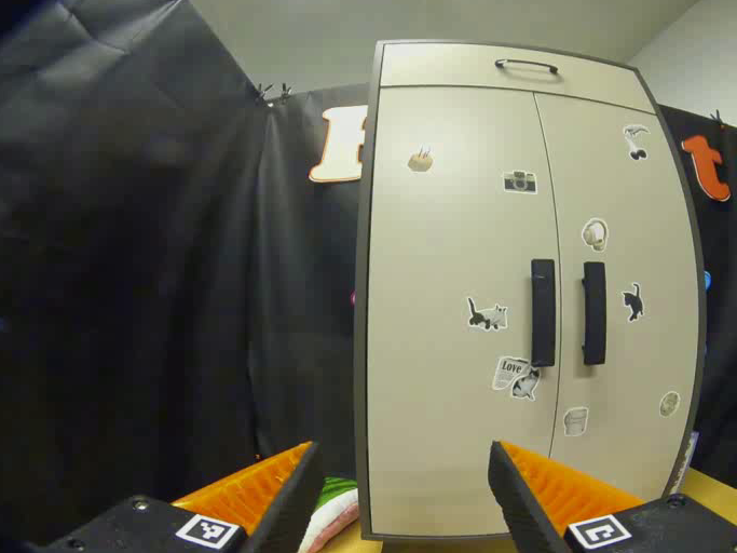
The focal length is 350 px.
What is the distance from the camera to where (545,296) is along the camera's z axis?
1.186 feet

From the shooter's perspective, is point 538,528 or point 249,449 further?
point 249,449

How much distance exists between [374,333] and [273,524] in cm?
35.0

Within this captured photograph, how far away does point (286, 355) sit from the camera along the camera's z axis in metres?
0.879

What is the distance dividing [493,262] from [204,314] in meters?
0.646

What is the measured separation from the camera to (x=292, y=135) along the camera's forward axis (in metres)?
0.969

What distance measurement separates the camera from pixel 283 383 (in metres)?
0.875

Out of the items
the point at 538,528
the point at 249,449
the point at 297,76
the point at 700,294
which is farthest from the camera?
the point at 297,76

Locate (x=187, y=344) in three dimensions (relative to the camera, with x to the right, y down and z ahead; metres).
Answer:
(-0.400, 0.159, 0.668)

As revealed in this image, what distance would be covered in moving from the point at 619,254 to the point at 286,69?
4.111 ft

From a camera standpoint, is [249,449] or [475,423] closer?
[475,423]

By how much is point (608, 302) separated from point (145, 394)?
786 millimetres

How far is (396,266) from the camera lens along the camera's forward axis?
429mm

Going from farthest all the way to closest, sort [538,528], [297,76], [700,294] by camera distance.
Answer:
[297,76] > [700,294] > [538,528]

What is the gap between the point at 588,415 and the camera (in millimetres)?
360

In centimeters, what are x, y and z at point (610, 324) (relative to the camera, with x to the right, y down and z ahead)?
(31.6, 6.9, 36.9)

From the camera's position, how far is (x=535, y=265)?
366 millimetres

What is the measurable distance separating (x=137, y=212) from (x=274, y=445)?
2.563 feet

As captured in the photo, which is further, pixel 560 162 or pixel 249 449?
pixel 249 449

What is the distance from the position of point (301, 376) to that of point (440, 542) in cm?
58.8

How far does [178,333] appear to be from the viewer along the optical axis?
0.643m

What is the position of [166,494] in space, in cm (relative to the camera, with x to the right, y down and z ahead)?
(-44.6, 49.8, 49.1)

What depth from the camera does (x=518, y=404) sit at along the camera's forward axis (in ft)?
1.255
